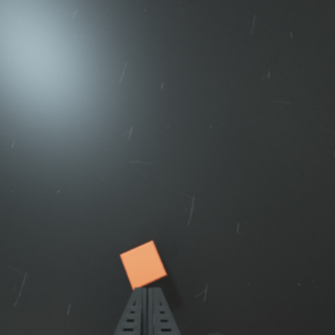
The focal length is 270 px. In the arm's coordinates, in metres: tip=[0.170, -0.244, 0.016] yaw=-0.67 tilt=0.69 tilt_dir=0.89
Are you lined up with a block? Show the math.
Block: pixel (143, 265)
Where the gripper would land if lowered straight down: (146, 274)
Offset right in the image: about -0.003 m
Offset up in the image: about 0.007 m
Image right, in the arm's axes = (cos(yaw), sin(yaw)) = (cos(-0.67), sin(-0.67)) = (0.784, -0.621)
Image up, in the arm's axes = (-sin(yaw), cos(yaw)) = (0.621, 0.784)
Move = offset right * image right + offset up * image up = -0.003 * (0.784, -0.621) + 0.007 * (0.621, 0.784) = (0.002, 0.007) m
Goal = tip + move = (0.170, -0.244) + (0.002, 0.007) = (0.172, -0.237) m
Distance to move = sqrt(0.002^2 + 0.007^2) = 0.007 m
Lined up (within 0.02 m)? 0.007 < 0.02, so yes
